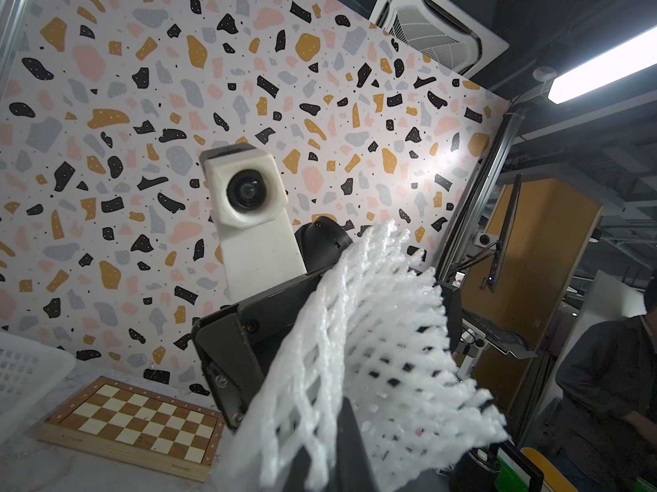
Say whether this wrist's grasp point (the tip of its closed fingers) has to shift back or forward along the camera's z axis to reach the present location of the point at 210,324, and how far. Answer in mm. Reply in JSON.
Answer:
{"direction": "forward", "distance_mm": 34}

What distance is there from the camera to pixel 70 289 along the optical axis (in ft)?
1.970

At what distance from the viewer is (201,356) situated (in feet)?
0.426

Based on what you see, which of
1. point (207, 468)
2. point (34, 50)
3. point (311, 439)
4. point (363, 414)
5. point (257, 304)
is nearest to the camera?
point (311, 439)

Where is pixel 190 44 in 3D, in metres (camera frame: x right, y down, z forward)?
(-0.299, -0.408, 0.621)

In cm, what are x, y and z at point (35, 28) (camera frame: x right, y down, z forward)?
(-55.7, -38.9, 55.6)

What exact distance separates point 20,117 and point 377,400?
2.696 feet

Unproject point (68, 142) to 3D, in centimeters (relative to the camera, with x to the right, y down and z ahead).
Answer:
(-52.9, -19.8, 58.4)

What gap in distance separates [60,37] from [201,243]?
0.448 meters

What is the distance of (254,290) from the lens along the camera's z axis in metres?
0.148

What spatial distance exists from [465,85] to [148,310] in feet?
3.094

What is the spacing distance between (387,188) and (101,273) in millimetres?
684

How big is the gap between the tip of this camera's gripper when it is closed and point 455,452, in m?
0.052

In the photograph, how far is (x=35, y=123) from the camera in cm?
56.8

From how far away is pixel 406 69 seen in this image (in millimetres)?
715

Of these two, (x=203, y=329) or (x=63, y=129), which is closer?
(x=203, y=329)

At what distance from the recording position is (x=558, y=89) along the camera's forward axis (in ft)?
1.879

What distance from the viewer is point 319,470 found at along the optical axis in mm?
61

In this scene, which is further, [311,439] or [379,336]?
[379,336]

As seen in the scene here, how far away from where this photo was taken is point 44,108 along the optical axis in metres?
0.570

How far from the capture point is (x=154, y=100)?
2.011ft

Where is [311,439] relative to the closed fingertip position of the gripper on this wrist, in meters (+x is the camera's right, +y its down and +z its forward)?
(-0.007, -0.010, -0.028)

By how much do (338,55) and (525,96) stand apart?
463mm

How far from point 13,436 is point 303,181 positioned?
0.622 m

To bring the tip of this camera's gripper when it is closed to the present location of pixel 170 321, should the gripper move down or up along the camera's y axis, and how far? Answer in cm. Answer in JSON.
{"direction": "down", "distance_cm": 11.0}

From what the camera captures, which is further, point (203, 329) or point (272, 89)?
point (272, 89)

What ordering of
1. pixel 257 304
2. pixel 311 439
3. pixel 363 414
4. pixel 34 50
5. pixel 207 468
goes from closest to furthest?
1. pixel 311 439
2. pixel 363 414
3. pixel 257 304
4. pixel 207 468
5. pixel 34 50
